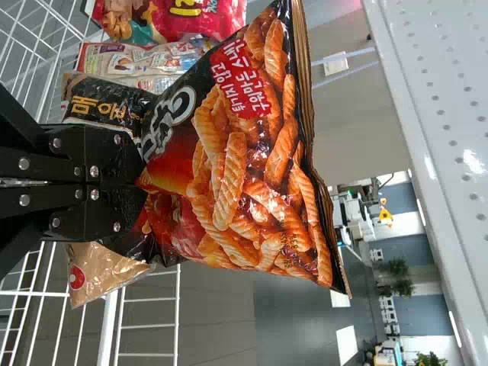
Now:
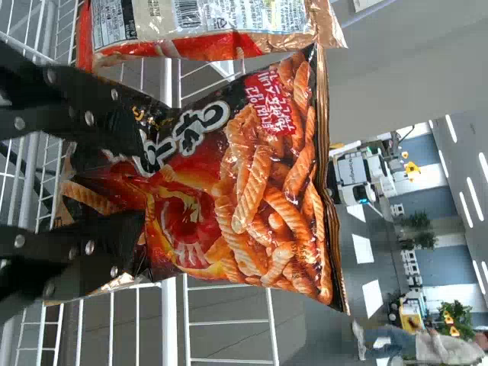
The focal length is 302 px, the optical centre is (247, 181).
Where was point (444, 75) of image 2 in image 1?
[401, 135]
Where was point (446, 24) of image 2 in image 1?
hidden
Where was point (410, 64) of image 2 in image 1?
[371, 124]
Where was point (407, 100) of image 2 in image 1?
[371, 154]
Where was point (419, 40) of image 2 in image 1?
[377, 105]
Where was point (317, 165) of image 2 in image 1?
moved
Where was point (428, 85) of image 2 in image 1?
[389, 143]
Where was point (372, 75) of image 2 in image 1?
[338, 131]
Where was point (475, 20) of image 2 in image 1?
hidden
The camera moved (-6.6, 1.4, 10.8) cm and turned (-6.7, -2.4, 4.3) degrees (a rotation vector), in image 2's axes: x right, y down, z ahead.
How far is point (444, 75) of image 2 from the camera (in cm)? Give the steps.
Match in image 1: (401, 135)
Lens distortion: small
Without the rotation = (401, 135) rotated by (6.7, 2.4, -4.3) degrees = (416, 84)
Parallax in x = 416 - 444 = -28 px
Pixels from centre = 416 - 247 = 169 px
Depth = (focal length · move right - pixels from centre · move ahead) / parallax = (302 · (-6.6) - 169 · 10.8) / (-28) = (-1993.2 - 1825.2) / (-28) = -3818.4 / (-28) = 136.4 cm
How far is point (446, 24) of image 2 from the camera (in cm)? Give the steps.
Match in image 1: hidden, so can't triangulate
Depth by eye ≈ 114.8 cm
